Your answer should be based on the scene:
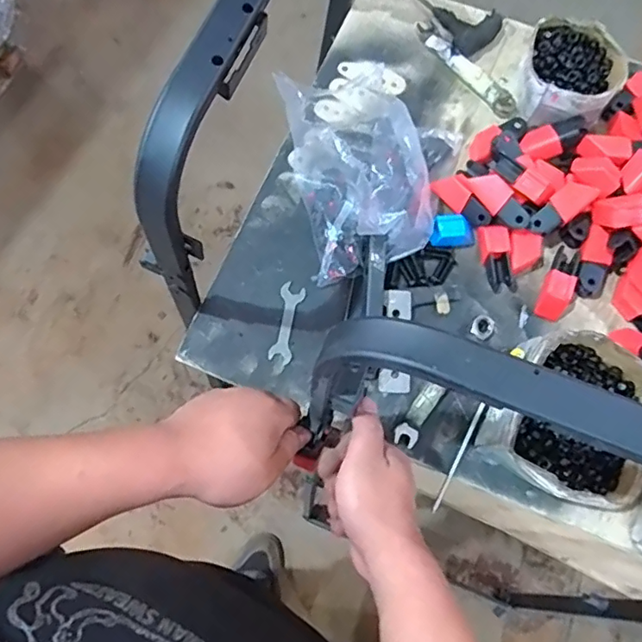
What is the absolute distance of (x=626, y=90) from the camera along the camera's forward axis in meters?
0.751

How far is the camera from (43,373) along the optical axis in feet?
4.853

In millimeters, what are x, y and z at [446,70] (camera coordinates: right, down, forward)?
(174, -348, 771)

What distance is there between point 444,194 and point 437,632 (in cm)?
48.9

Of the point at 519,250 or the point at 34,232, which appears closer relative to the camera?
the point at 519,250

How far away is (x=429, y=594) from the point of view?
0.373 metres

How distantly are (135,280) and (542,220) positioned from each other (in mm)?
1162

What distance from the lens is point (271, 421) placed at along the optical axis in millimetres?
427

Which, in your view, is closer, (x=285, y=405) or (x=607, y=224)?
(x=285, y=405)

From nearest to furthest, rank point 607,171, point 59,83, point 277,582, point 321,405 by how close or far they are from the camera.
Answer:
point 321,405 → point 607,171 → point 277,582 → point 59,83

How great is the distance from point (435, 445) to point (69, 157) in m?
1.607

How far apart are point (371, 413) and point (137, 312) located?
1.172 m

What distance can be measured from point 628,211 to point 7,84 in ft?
6.064

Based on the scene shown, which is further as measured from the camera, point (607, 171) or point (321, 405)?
point (607, 171)

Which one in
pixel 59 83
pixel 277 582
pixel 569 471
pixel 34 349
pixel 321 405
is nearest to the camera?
pixel 321 405

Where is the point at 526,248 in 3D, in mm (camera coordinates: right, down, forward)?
(245, -86, 662)

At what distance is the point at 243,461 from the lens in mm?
403

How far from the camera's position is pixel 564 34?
0.720 m

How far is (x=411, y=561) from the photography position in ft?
1.274

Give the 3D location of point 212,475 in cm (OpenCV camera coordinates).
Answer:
(-7.6, 10.8, 39.1)

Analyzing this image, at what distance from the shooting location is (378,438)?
446 mm

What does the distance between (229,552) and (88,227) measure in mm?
945

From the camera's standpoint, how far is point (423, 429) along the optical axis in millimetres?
623
